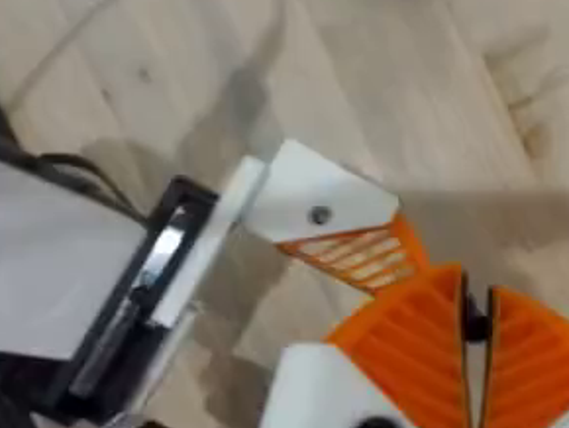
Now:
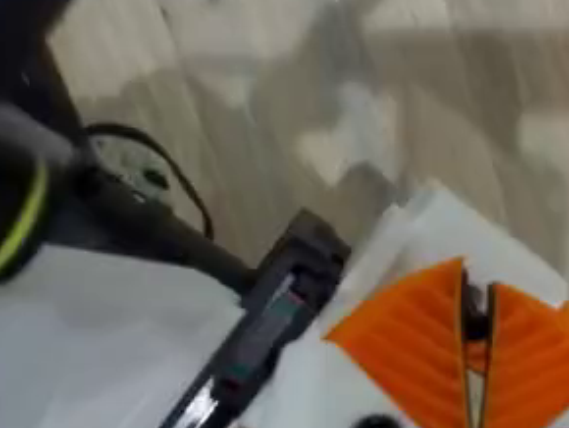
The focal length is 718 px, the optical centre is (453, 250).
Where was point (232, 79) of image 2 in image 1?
[162, 136]
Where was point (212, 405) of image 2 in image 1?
[124, 300]
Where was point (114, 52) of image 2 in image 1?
[66, 127]
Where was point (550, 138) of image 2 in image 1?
[428, 155]
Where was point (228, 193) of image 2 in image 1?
hidden
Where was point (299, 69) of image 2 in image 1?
[216, 123]
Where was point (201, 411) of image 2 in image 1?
[115, 305]
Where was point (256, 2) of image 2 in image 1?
[176, 75]
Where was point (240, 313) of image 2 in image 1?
[140, 229]
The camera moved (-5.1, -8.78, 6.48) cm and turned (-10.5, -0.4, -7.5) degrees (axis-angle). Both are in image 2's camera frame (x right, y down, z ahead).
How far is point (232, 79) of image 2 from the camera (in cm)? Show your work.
Match in image 1: (162, 136)
Lens distortion: small
With the camera's turn undone = (162, 136) rotated by (10.5, 0.4, 7.5) degrees = (180, -43)
Parallax in y = -43 - 79 = -122 px
Pixels from centre = -43 - 250 = -293 px
Depth = (focal length * move down - pixels from centre * move ahead) / parallax = (718 * (-8.78) - (-293) * 6.48) / (-122) = (-6304.04 - (-1898.64)) / (-122) = -4405.4 / (-122) = 36.1 cm
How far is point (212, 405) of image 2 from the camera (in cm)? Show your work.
Match in image 1: (124, 300)
Lens distortion: small
With the camera's turn undone = (124, 300) rotated by (10.5, 0.4, 7.5) degrees = (132, 125)
Parallax in y = 125 - 405 = -280 px
Pixels from centre = 125 - 250 = -125 px
Depth = (focal length * move down - pixels from centre * move ahead) / parallax = (718 * (-8.78) - (-125) * 6.48) / (-280) = (-6304.04 - (-810)) / (-280) = -5494.04 / (-280) = 19.6 cm
